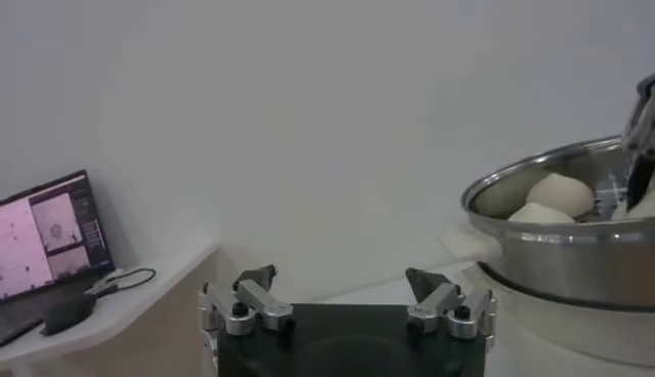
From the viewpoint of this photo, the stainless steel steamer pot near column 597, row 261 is 255mm away.
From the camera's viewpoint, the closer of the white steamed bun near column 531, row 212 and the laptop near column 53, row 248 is the white steamed bun.
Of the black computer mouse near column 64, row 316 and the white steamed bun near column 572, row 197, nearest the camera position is the white steamed bun.
